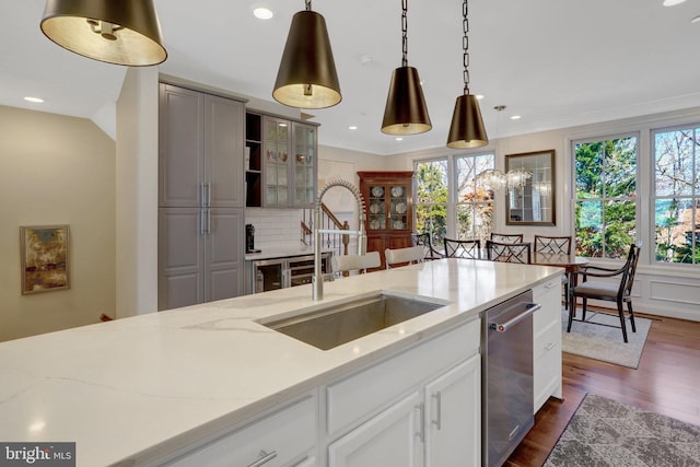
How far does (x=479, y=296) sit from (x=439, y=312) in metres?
0.37

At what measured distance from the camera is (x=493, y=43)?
9.41ft

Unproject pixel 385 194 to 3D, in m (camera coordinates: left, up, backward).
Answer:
(-0.67, 0.75, -6.59)

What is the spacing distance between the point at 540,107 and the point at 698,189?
2.10 metres

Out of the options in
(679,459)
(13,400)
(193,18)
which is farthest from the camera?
(193,18)

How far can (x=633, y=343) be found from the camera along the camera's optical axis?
11.5ft

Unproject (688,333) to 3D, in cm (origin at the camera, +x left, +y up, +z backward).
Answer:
(-374, -110, -384)

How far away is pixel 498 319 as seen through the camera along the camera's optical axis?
64.0 inches

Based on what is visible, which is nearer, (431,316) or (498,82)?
(431,316)

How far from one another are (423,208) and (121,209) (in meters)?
4.96

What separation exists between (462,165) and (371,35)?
12.9 ft

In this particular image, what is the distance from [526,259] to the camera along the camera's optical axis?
4422mm

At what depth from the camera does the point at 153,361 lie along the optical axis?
914 millimetres

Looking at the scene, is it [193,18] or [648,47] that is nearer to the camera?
[193,18]

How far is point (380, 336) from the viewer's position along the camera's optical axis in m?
1.12

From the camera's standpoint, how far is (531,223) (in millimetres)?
5352

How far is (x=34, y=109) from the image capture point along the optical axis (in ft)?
12.6

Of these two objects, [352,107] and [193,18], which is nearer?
[193,18]

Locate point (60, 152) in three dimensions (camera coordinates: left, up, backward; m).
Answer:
(3.34, 0.94, -4.01)

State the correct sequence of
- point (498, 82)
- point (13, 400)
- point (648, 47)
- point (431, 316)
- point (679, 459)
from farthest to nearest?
point (498, 82), point (648, 47), point (679, 459), point (431, 316), point (13, 400)

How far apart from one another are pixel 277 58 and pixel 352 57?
26.9 inches

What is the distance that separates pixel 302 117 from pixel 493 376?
4.25m

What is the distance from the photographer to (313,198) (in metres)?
4.57
